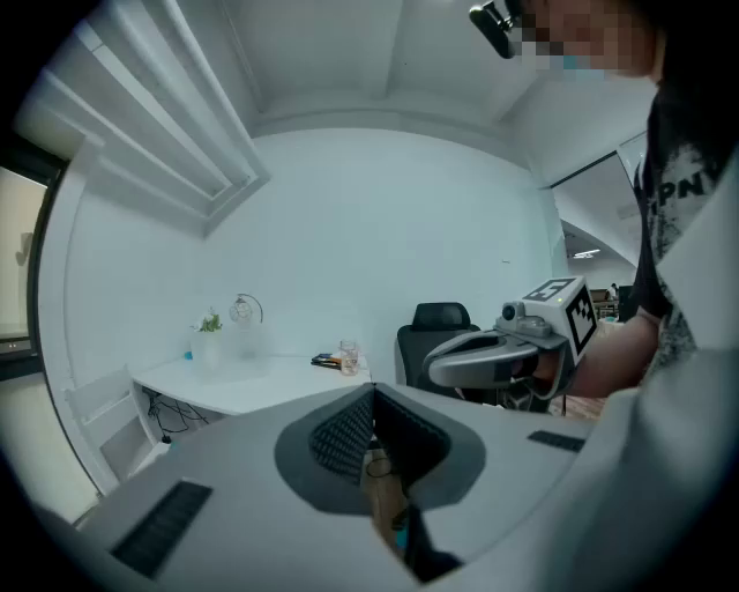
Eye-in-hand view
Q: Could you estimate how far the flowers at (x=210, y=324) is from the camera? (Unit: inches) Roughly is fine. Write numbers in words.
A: twenty-seven inches
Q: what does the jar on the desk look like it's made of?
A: clear glass or plastic
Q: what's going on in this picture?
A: a person in a dark printed t-shirt holds a gripper device with a black and white marker cube in a white room, with a white desk and a black office chair behind.
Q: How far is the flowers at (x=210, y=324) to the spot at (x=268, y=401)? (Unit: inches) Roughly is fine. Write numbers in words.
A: twenty inches
